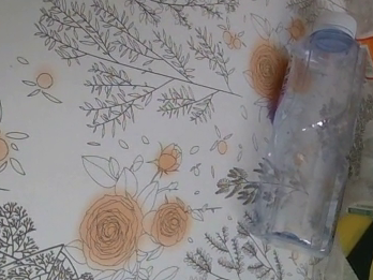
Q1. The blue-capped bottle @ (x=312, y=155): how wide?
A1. about 5.8 centimeters

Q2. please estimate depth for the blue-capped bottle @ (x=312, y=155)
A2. about 29.2 centimeters

